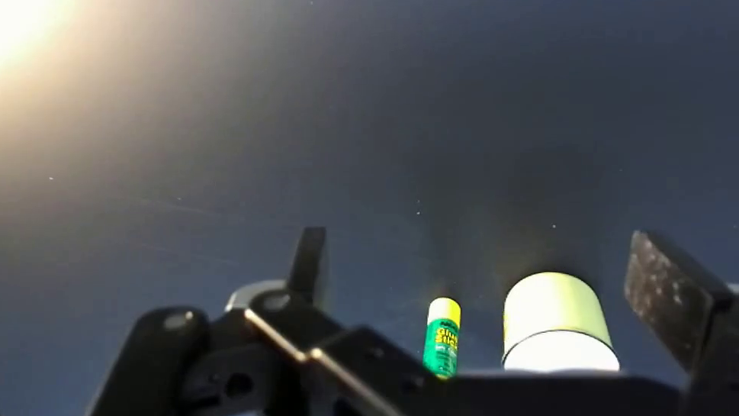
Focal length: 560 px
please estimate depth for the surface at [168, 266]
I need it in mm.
~610 millimetres

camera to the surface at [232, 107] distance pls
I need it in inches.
~20 inches

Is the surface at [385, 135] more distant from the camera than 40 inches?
no

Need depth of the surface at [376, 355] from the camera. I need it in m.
~0.09 metres

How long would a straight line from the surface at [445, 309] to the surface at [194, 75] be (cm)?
~32 centimetres

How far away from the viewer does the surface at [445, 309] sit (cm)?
~55 centimetres

